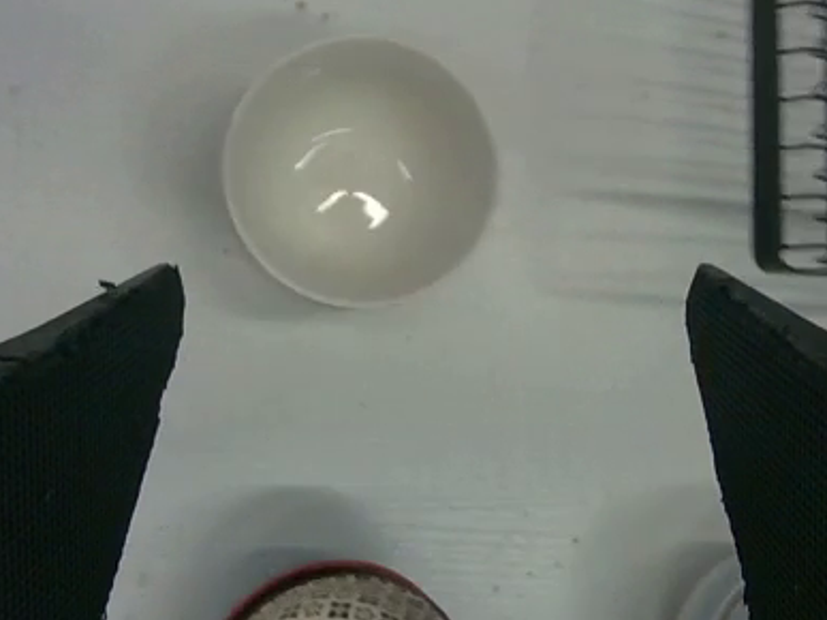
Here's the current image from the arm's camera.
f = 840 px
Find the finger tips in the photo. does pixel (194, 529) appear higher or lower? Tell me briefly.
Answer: In the photo, pixel (194, 529) appears lower than the finger tips.
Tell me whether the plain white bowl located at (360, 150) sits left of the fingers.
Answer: yes
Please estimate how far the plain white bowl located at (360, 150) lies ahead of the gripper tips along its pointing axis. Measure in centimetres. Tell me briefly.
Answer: Looks like 22 cm.
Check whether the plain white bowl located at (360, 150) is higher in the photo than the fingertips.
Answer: Yes.
